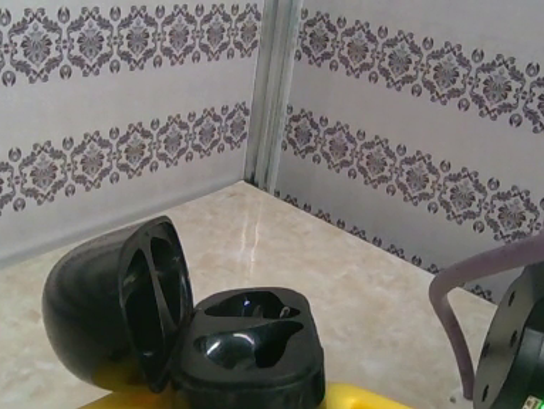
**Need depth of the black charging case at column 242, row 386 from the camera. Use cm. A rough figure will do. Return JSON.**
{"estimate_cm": 7}

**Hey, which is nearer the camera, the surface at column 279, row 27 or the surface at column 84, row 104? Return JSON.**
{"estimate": "surface at column 84, row 104"}

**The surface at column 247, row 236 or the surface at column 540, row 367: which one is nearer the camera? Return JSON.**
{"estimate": "surface at column 540, row 367"}

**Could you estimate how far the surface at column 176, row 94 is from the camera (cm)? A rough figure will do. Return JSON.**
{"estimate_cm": 69}

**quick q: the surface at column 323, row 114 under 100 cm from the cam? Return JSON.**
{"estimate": true}

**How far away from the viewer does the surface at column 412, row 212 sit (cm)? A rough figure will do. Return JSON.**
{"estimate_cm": 72}

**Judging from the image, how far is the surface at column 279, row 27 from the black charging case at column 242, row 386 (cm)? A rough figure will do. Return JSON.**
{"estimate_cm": 73}

